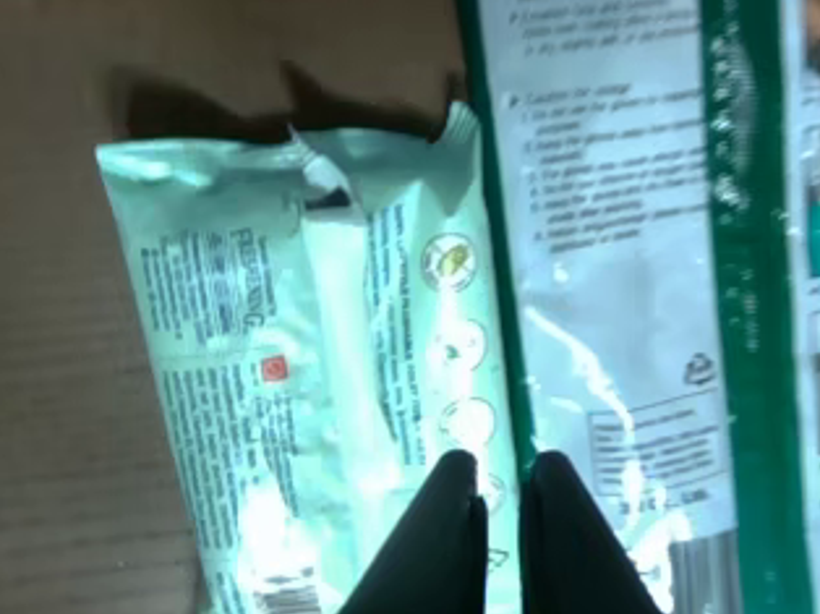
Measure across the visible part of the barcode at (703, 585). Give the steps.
Real span ≈ 1.7 cm
Opposite edges: (673, 587), (739, 584)
Span in the image = √((739 − 673)² + (587 − 584)²) = 66 px
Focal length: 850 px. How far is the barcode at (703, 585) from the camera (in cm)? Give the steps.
Distance = focal length × real span ÷ span in the image = 850 × 1.7 ÷ 66 = 21.9 cm
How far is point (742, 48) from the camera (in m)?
0.198
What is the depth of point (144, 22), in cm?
18.3
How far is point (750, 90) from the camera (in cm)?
20.0
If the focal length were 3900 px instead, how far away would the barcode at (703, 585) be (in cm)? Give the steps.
Distance = focal length × real span ÷ span in the image = 3900 × 1.7 ÷ 66 = 100.5 cm
